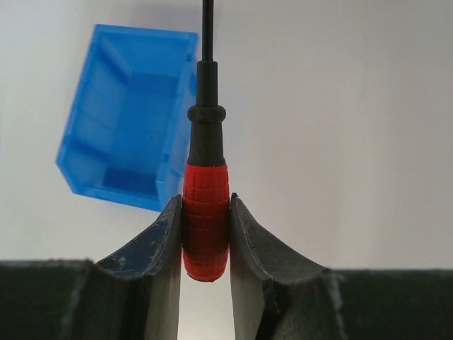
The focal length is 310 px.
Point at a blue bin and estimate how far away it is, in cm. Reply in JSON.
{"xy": [125, 141], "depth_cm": 50.7}
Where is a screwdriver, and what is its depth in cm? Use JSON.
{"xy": [206, 201], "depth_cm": 13.0}
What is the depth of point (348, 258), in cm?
42.5
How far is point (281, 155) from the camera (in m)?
0.465
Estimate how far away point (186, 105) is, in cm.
41.0
